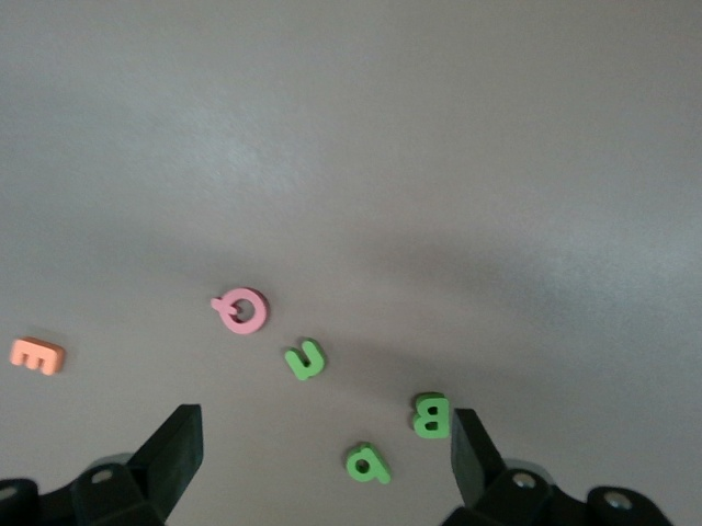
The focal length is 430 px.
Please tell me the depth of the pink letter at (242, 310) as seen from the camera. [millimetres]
307

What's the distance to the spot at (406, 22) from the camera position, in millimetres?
279

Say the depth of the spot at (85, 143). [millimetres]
293

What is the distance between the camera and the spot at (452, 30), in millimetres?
279

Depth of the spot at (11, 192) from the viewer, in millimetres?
299

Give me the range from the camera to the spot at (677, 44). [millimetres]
277

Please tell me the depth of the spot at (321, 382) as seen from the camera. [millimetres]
314

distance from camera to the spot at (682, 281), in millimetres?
298

